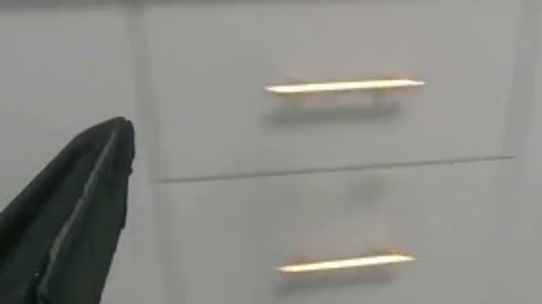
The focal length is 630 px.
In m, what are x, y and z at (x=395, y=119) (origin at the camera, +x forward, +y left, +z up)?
(0.708, -0.142, 0.037)

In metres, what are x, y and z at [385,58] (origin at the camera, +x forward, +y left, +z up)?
(0.670, -0.124, 0.101)

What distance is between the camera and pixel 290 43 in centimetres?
65.2

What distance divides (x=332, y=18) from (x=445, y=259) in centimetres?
36.7

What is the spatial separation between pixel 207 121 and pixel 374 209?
233 mm

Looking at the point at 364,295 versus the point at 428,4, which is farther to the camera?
the point at 364,295

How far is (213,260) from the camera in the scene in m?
0.781

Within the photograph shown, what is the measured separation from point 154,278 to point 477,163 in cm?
41.9

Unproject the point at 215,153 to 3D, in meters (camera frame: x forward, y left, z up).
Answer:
(0.709, 0.061, -0.002)

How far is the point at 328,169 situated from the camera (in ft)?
2.402

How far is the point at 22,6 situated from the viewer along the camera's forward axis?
0.617 metres

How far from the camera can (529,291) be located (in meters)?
0.858

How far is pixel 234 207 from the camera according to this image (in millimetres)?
746

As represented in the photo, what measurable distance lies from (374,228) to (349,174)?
8.8 cm

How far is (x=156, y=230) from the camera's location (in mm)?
752

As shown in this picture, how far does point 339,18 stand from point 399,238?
0.994ft

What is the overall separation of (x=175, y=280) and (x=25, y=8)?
1.184 feet

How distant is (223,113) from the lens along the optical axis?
2.250ft

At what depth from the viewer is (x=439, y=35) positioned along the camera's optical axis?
2.173 feet
